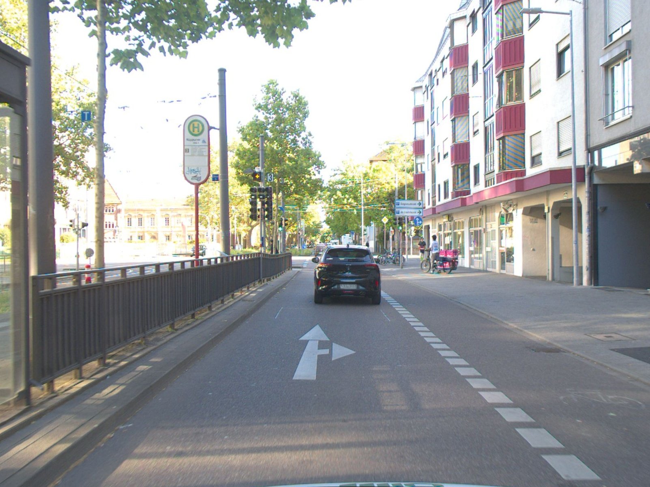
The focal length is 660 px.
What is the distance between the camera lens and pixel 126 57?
866 centimetres

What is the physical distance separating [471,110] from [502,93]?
30.1ft

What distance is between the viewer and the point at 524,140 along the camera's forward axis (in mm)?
27941

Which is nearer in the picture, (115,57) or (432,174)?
(115,57)

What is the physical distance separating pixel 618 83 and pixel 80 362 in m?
18.3

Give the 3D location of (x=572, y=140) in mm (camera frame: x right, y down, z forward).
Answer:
(8170, -3253, 21252)

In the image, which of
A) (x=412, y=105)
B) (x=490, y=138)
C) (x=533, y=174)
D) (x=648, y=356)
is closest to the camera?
(x=648, y=356)

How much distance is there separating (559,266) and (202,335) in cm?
1870

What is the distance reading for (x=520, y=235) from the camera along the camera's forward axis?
1140 inches

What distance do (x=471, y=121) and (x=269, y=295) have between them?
24.2 m

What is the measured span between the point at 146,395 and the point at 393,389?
243 centimetres

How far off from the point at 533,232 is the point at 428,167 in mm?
26246

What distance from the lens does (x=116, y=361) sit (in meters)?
7.14

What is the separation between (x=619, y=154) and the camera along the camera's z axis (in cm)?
1897

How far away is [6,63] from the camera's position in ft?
16.0

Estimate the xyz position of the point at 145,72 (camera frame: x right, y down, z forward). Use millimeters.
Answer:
(-2339, -2132, 8674)

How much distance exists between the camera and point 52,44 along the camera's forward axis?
23.7 ft

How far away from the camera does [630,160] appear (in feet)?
59.6

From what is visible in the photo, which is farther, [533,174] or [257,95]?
[257,95]

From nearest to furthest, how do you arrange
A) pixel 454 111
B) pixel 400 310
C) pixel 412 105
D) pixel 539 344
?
pixel 539 344 → pixel 400 310 → pixel 454 111 → pixel 412 105

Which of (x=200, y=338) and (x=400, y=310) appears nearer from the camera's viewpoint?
(x=200, y=338)

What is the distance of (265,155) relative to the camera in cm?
3456

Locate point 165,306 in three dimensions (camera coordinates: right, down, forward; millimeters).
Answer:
(-2212, 835, 9222)
